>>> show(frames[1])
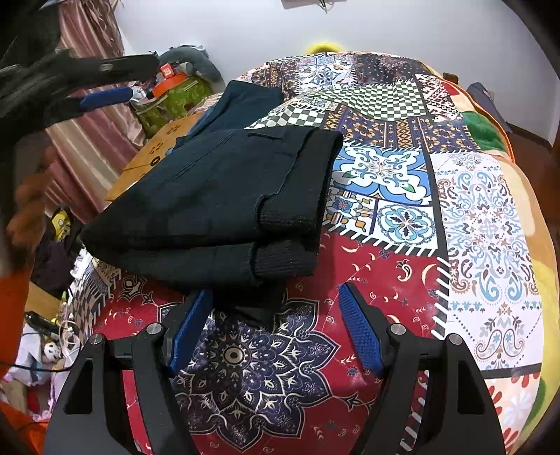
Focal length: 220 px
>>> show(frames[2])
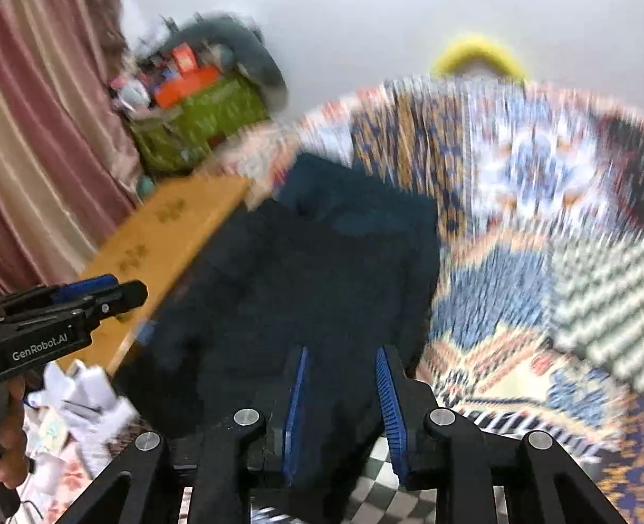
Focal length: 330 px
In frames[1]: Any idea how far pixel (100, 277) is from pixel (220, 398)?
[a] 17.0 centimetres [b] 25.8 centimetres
a
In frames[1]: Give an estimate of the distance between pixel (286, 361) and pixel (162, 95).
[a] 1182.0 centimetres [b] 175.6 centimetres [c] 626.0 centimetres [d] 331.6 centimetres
b
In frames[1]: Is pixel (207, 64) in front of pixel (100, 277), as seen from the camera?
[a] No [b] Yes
a
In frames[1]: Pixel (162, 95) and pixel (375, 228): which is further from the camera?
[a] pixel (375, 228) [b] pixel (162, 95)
b
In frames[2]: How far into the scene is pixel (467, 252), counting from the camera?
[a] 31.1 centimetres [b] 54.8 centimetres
a
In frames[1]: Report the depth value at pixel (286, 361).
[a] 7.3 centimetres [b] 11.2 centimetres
b
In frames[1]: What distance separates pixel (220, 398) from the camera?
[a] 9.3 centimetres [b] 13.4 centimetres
a
